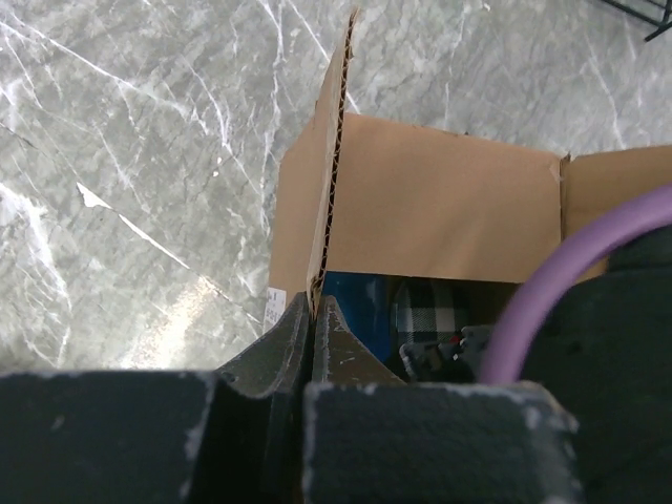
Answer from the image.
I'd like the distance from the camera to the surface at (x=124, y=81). About 30.6 cm from the camera.
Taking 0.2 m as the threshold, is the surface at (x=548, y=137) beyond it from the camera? Yep.
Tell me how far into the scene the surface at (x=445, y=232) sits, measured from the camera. It's 19.8 cm away.
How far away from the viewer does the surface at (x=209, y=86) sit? Maybe 31.7 cm.
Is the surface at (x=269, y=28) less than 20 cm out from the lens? Nope.
